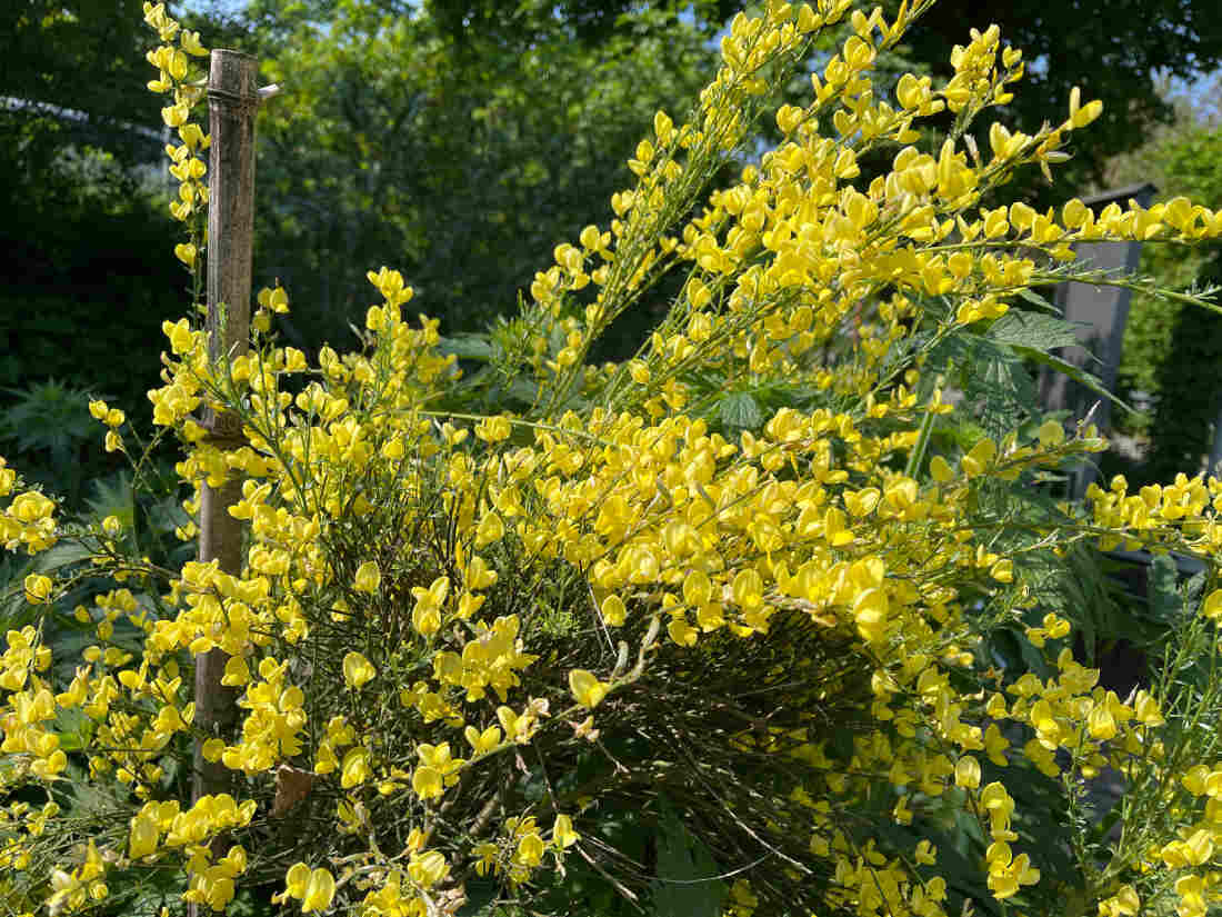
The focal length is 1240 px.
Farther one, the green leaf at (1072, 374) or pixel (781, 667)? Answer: green leaf at (1072, 374)
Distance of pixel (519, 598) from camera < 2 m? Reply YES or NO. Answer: YES
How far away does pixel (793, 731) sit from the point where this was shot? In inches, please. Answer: 27.1
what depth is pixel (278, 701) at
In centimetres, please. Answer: 57.3
